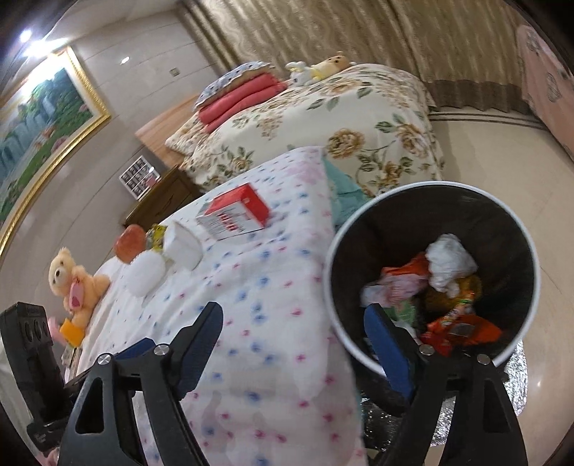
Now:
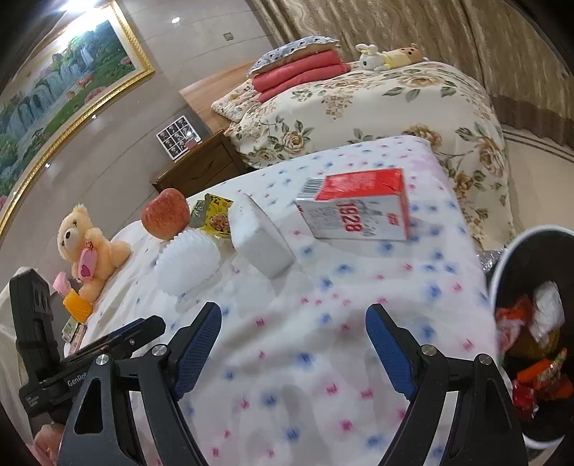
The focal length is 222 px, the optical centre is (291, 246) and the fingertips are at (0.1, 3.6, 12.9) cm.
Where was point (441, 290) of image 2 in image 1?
[271, 252]
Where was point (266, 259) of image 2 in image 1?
[187, 259]
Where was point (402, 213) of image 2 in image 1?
[249, 211]
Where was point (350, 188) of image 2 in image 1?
[222, 203]
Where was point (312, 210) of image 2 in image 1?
[206, 222]
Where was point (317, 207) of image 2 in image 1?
[207, 219]
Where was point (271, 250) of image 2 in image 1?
[187, 252]
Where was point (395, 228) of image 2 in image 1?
[251, 222]
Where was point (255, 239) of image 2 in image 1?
[173, 247]
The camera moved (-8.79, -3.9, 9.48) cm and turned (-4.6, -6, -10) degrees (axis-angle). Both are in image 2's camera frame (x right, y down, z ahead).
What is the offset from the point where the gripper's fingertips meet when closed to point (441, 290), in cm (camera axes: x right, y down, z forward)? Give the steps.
Match in image 1: (271, 252)
Lens distortion: too large to triangulate
Depth by eye ≈ 11.1 cm
Right of the camera ≈ 9.2 cm
Down from the camera ≈ 2.7 cm
From the fingertips = (right, down, depth) - fingertips = (9.2, 2.7, 11.1) - (0.1, 3.6, 12.9) = (9.1, -0.9, -1.8) cm
Between the fingers? no
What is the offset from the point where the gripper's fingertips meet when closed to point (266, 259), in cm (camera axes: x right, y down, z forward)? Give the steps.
Match in image 1: (187, 259)
Lens distortion: too large to triangulate
Depth by eye ≈ 17.5 cm
Right of the camera = (x - centre x) · depth / focal length = (266 - 291) · 17.5 / 222 = -2.0 cm
Down from the camera = (y - centre y) · depth / focal length = (259 - 246) · 17.5 / 222 = 1.0 cm
From the fingertips = (right, down, depth) - fingertips = (-2.0, 1.0, 17.5) - (0.1, 3.6, 12.9) = (-2.1, -2.6, 4.6) cm
Between the fingers? no
